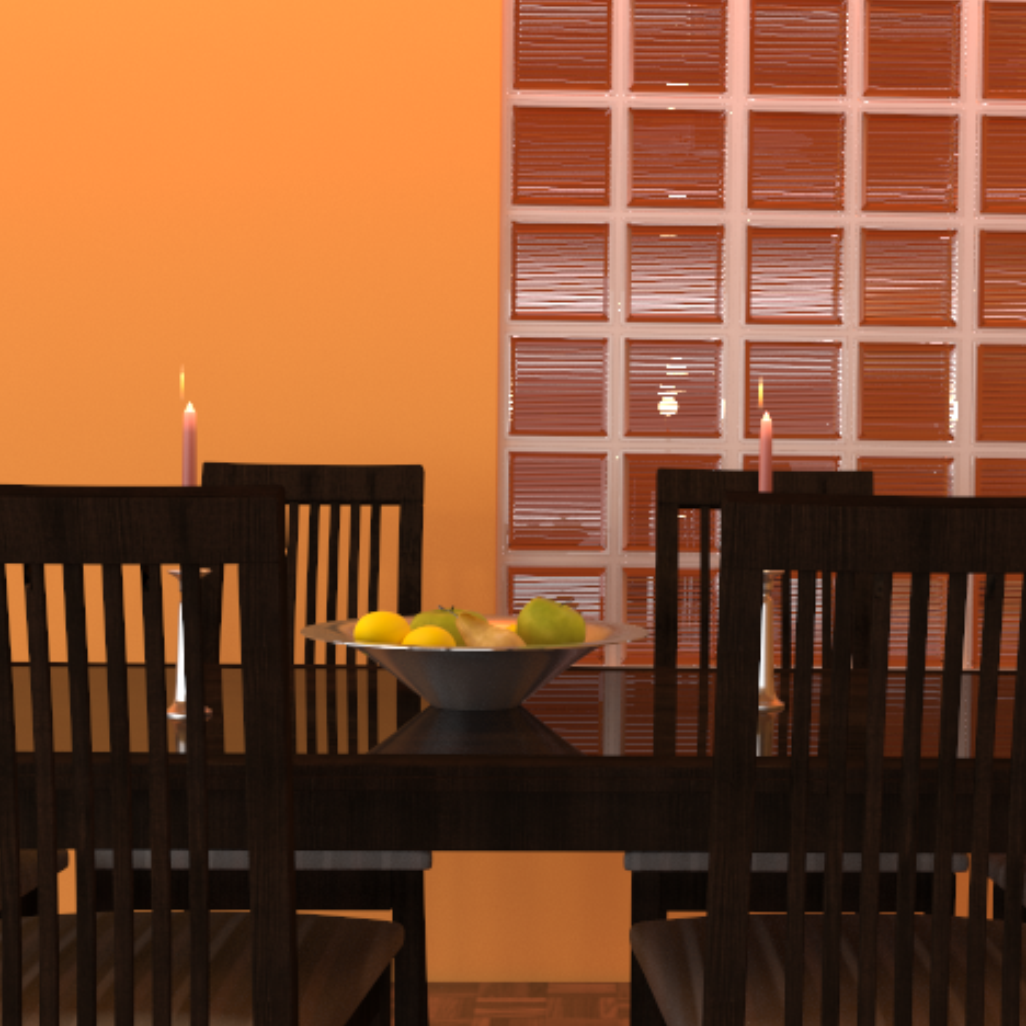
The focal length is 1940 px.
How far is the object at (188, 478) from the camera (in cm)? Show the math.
Endpoints: (190, 404), (178, 750)
True size ≈ 32.1 cm
Size in the image = √((190 - 178)² + (750 - 404)²) = 346 px
Distance = focal length · true size / size in the image = 1940 · 32.1 / 346 = 180.0 cm
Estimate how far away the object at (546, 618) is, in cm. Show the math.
Endpoints: (516, 624), (585, 624)
True size ≈ 6.8 cm
Size in the image = 585 - 516 = 69 px
Distance = focal length · true size / size in the image = 1940 · 6.8 / 69 = 191.2 cm
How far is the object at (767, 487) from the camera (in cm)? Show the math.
Endpoints: (771, 417), (771, 715)
True size ≈ 29.2 cm
Size in the image = 715 - 417 = 298 px
Distance = focal length · true size / size in the image = 1940 · 29.2 / 298 = 190.1 cm
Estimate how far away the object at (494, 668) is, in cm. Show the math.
Endpoints: (304, 634), (644, 636)
True size ≈ 33.1 cm
Size in the image = √((644 - 304)² + (636 - 634)²) = 340 px
Distance = focal length · true size / size in the image = 1940 · 33.1 / 340 = 188.9 cm
